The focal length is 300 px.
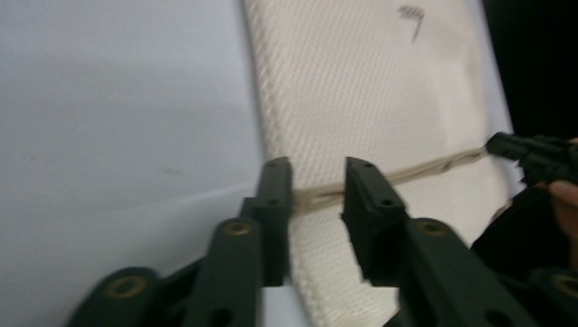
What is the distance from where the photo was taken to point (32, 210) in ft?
0.28

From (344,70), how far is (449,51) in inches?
8.79

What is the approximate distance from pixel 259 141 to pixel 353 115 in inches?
3.37

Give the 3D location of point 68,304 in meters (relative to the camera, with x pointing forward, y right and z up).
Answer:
(0.090, -0.068, -0.043)

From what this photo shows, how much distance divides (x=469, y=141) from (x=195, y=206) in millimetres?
350

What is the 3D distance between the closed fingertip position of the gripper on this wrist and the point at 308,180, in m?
0.05

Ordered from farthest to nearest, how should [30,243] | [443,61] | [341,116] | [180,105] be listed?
[443,61], [341,116], [180,105], [30,243]

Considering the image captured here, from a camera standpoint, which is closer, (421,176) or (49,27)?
(49,27)

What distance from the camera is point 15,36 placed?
89mm

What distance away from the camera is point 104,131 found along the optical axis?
0.333 feet

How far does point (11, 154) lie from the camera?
8.5cm

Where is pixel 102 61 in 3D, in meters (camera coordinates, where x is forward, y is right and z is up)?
(0.103, -0.066, 0.036)

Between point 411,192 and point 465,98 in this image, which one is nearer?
point 411,192

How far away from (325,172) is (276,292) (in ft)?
0.24

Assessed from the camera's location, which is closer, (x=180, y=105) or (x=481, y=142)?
(x=180, y=105)

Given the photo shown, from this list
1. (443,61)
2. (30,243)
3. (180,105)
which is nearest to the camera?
(30,243)

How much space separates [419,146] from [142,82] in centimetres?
23.1

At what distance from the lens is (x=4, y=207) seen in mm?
83

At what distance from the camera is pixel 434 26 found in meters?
0.33

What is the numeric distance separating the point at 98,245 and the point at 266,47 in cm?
12.1

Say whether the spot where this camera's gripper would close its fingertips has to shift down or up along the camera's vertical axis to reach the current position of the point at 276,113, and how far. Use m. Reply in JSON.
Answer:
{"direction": "up", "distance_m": 0.034}

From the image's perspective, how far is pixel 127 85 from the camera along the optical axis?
0.11m

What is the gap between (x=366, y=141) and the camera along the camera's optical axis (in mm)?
211

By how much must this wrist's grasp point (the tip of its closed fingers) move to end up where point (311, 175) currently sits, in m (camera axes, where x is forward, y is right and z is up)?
(0.057, 0.003, 0.001)

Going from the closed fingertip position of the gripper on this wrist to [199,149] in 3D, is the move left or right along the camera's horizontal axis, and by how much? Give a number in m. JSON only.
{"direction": "left", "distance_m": 0.047}

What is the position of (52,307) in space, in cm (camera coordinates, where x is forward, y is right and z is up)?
(8.7, -7.0, -4.3)

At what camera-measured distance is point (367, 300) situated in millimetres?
186
